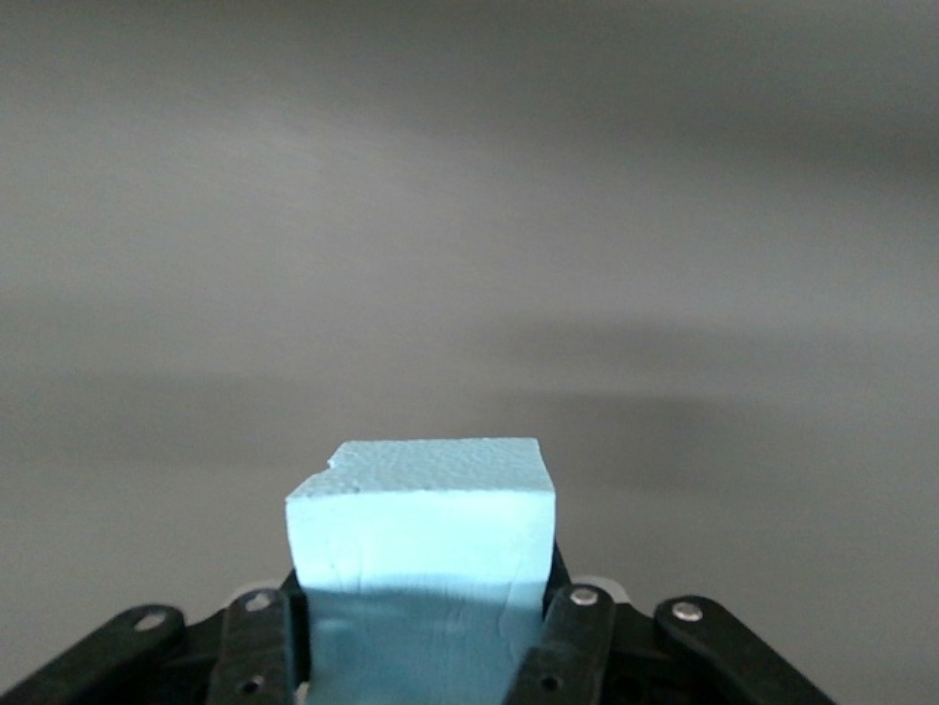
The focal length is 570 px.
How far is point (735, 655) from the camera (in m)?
0.096
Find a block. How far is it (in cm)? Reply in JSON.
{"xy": [421, 539], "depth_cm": 12.1}
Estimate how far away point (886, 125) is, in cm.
36.2
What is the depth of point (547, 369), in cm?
40.4
